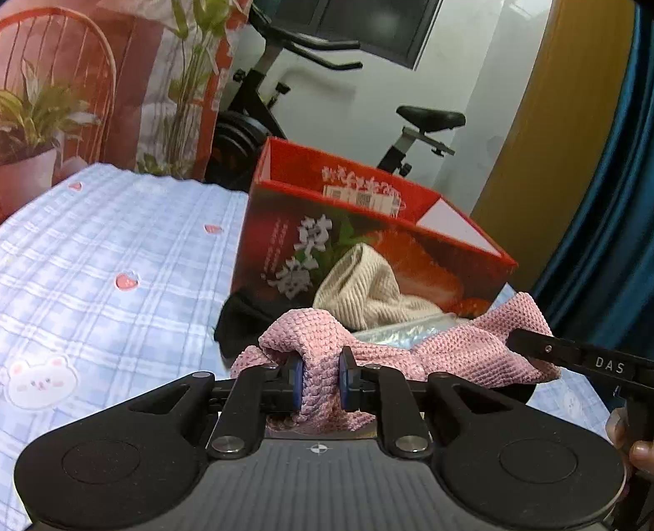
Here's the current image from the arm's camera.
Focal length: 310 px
- Can you see whether the point at (x=164, y=101) or the black cloth at pixel (x=239, y=321) is farther from the camera?
- The more distant is the point at (x=164, y=101).
- Can you tell how far the point at (x=143, y=377) is from the camera?
- The point at (x=143, y=377) sits about 190 mm away.
- distance from camera to the bed at pixel (x=97, y=262)?
- I'd say 264 mm.
- distance from camera to the point at (x=532, y=198)?
- About 713 mm.
- When you look at this photo, can you tell me which of the two, the point at (x=495, y=264) or the point at (x=234, y=240), is positioned farther away from the camera that took it?
- The point at (x=234, y=240) is more distant.
- What's the camera depth reading for the point at (x=253, y=318)?
- Roughly 245 mm.
